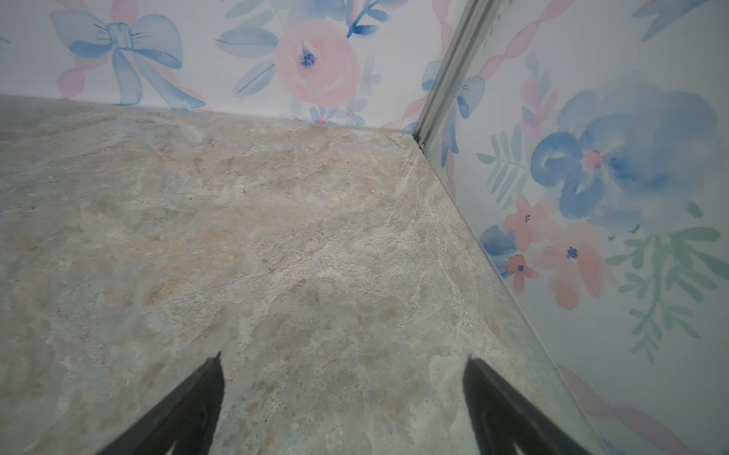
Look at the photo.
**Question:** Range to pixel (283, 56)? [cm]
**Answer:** About 40.4 centimeters from the camera.

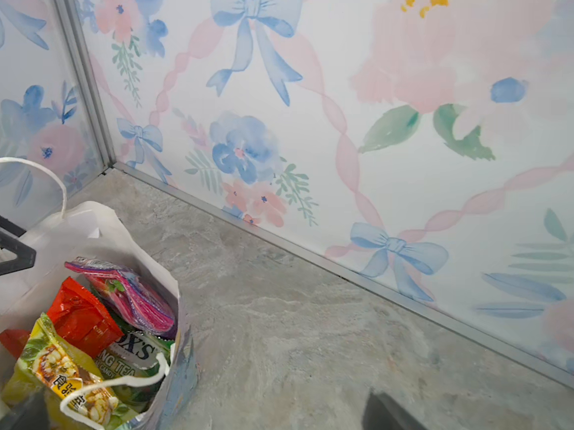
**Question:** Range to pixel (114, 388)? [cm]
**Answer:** About 28.9 centimeters from the camera.

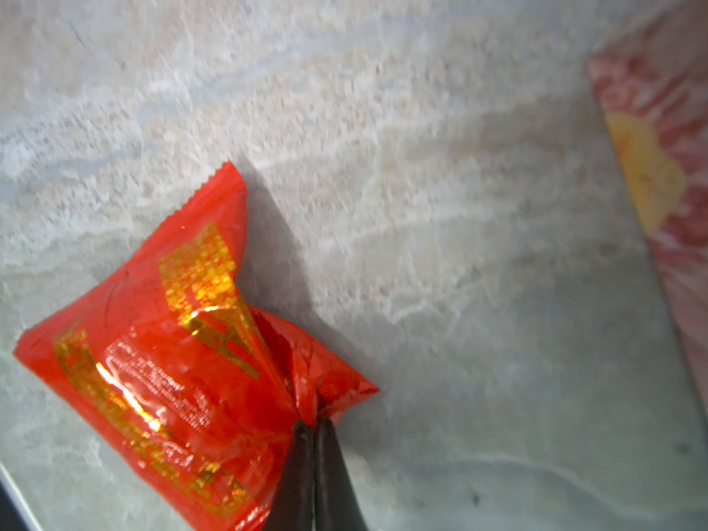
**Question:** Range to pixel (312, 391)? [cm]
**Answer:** About 8.6 centimeters from the camera.

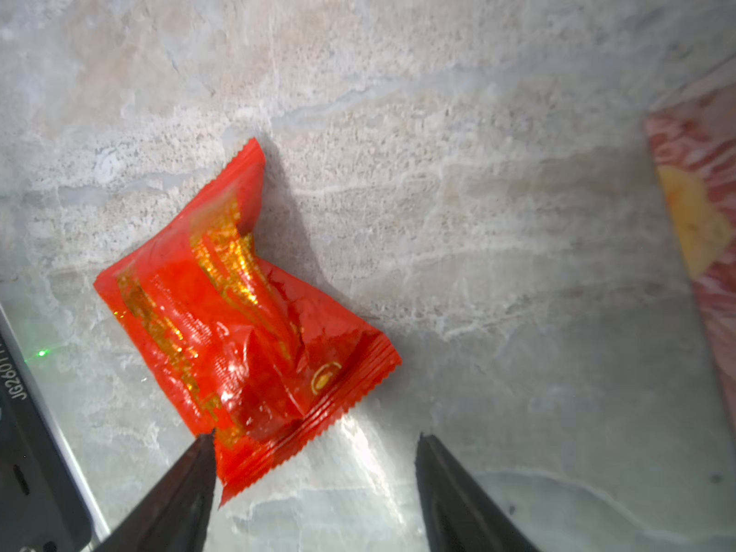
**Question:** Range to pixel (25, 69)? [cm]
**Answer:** About 12.0 centimeters from the camera.

